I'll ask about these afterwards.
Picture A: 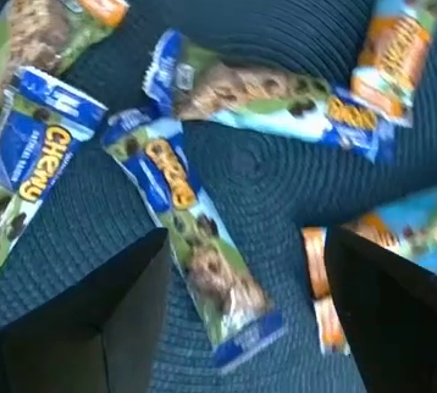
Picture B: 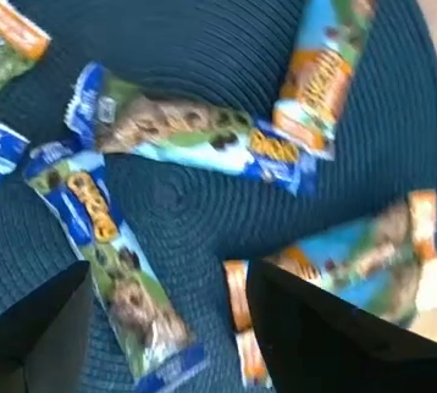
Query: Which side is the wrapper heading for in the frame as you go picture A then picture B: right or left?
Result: Left.
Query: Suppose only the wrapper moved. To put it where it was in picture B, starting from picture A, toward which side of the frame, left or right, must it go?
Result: Left.
